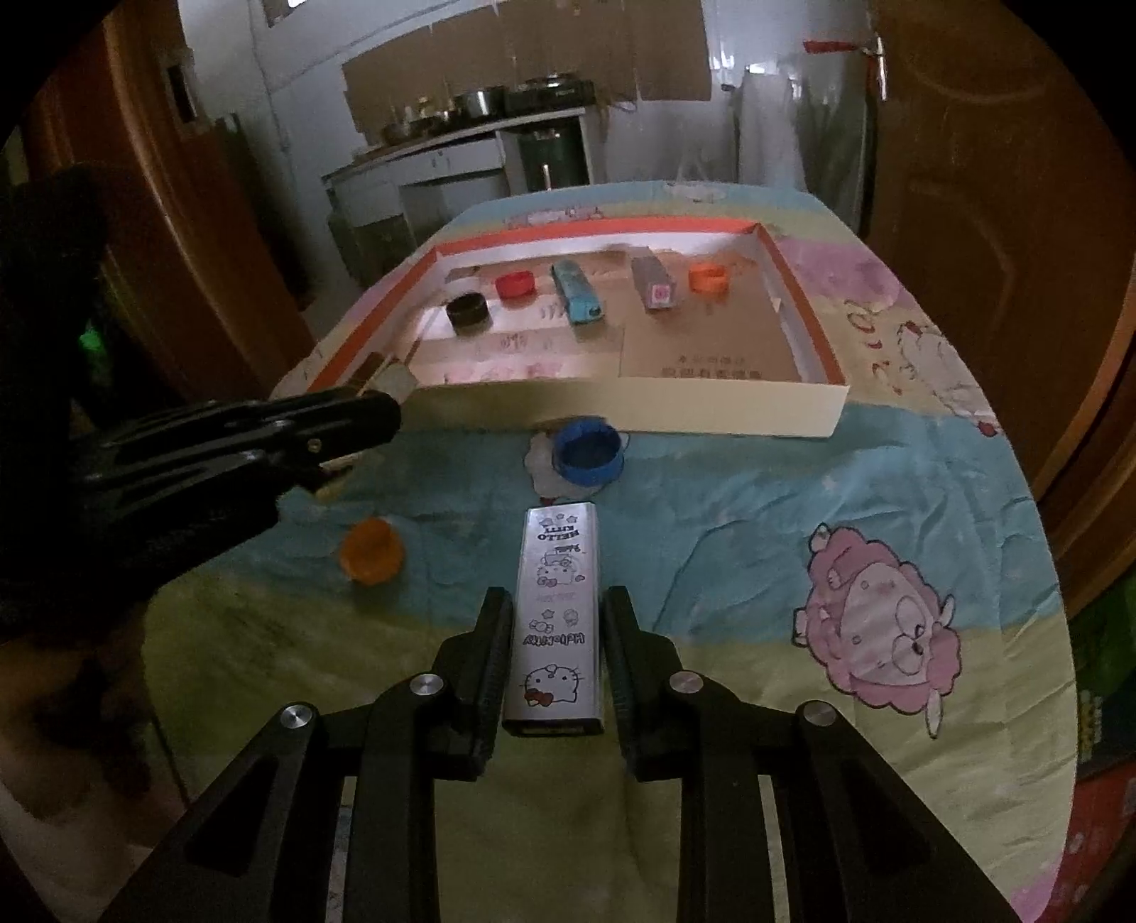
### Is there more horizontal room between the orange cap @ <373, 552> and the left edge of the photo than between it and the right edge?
No

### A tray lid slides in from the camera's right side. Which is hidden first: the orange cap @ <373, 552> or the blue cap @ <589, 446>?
The blue cap

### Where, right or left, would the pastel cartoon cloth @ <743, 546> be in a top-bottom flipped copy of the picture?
Right

